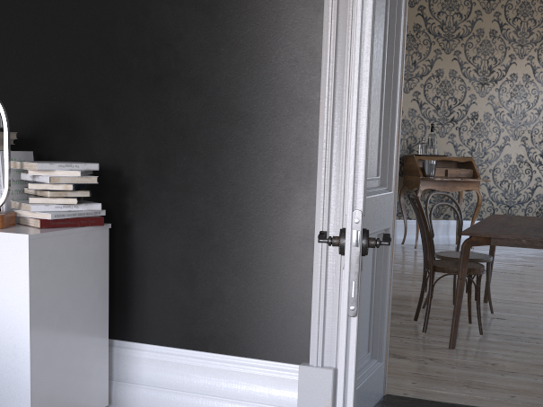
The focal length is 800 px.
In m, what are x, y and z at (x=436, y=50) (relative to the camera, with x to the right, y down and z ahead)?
(2.20, -2.02, 10.77)

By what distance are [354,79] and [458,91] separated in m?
9.11

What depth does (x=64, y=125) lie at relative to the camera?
3752 millimetres

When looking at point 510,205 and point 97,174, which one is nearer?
point 97,174

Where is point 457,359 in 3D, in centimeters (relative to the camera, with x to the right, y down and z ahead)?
(114, 96, 481)

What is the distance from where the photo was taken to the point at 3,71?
3860 millimetres

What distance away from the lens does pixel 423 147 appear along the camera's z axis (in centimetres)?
1050

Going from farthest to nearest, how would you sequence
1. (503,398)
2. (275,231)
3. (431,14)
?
1. (431,14)
2. (503,398)
3. (275,231)

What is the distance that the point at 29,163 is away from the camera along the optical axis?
10.9 feet

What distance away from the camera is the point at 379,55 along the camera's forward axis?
3616 millimetres

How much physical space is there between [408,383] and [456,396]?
300 mm

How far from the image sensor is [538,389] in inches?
166

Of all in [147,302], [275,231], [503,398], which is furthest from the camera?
[503,398]

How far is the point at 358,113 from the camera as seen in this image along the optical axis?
85.6 inches

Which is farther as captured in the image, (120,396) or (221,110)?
(120,396)

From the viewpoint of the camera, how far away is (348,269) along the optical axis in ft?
7.18

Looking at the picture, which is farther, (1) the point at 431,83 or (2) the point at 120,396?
(1) the point at 431,83

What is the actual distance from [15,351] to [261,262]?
1.07m

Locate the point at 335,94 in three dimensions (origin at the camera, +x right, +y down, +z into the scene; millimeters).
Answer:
(257, -434, 3244)

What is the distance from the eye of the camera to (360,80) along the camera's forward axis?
2.17 meters

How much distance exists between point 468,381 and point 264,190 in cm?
179

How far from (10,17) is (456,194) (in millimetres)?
8146

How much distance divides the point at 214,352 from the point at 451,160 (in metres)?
7.45
